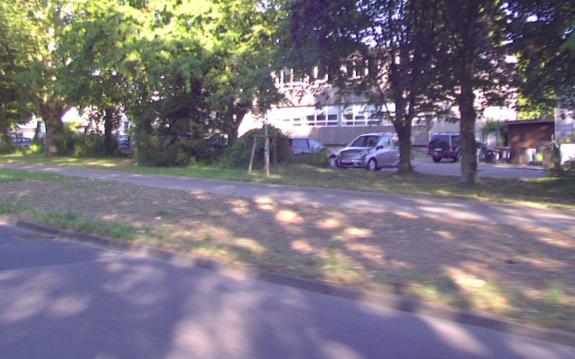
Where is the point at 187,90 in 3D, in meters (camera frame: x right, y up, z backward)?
(-4.79, 4.12, -29.12)

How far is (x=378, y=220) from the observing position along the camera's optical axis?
13.2 metres

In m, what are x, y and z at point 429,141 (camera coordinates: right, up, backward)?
(4.51, 1.18, -19.37)

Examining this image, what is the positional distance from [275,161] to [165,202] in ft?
18.7

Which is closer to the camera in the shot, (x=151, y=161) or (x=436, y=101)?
(x=436, y=101)

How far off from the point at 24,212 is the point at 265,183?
28.3 feet

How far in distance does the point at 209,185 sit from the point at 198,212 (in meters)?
10.1

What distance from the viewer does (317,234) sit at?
11102 millimetres

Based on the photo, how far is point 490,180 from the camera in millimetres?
33482

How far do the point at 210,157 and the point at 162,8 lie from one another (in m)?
6.82

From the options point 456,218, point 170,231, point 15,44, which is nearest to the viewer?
point 170,231

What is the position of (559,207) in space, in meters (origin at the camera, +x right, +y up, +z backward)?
(7.29, -0.71, -16.50)

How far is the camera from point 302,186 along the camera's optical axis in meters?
23.6

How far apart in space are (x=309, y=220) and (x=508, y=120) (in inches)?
371

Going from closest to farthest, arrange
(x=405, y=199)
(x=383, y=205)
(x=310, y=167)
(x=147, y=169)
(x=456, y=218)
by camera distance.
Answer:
(x=456, y=218)
(x=383, y=205)
(x=405, y=199)
(x=310, y=167)
(x=147, y=169)

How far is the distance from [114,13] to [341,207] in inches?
664

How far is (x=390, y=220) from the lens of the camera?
43.8ft

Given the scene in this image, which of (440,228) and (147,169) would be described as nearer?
(440,228)

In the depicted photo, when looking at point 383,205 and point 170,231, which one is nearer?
point 170,231

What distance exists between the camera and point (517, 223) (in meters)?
12.8

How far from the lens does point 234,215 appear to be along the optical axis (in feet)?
46.5

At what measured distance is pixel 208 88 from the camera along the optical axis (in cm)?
2899

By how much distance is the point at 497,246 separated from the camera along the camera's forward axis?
980 centimetres
